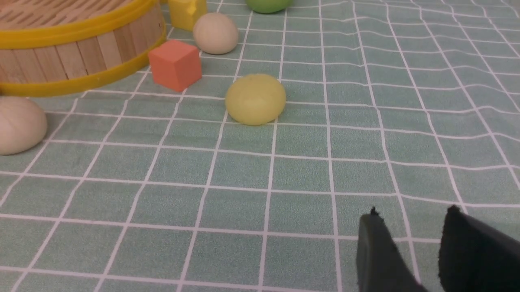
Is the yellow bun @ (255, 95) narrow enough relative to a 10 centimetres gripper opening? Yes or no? yes
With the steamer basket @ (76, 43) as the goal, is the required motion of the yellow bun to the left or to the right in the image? left
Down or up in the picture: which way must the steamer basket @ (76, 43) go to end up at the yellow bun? down
